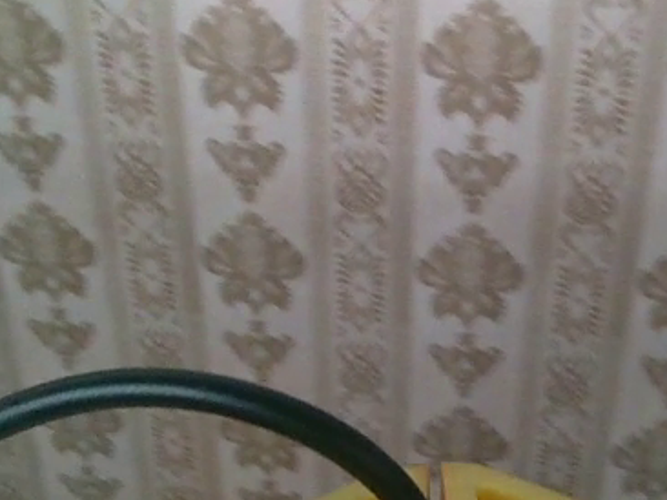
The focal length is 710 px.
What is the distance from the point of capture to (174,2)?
419mm

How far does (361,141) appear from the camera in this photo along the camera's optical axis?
1.408 ft

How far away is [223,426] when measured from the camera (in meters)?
0.53

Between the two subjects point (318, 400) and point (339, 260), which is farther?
point (318, 400)

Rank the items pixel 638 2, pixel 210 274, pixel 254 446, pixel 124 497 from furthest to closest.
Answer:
1. pixel 124 497
2. pixel 254 446
3. pixel 210 274
4. pixel 638 2

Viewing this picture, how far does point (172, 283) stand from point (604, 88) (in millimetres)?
303

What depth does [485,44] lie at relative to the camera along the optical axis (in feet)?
1.29

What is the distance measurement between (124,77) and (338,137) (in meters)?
0.13

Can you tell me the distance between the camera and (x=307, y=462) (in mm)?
533

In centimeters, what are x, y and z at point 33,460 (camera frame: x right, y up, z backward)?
(-22.7, -16.0, -57.8)

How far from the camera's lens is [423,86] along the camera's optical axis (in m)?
0.41

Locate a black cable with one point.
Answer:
(108, 391)

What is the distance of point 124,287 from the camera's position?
0.50 m

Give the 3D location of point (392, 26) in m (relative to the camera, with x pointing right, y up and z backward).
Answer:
(0.034, 0.127, -0.399)

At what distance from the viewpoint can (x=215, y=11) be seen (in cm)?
41.6

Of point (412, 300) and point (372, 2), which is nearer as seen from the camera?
point (372, 2)

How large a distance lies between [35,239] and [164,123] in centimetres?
12.9

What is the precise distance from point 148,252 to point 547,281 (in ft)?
0.86
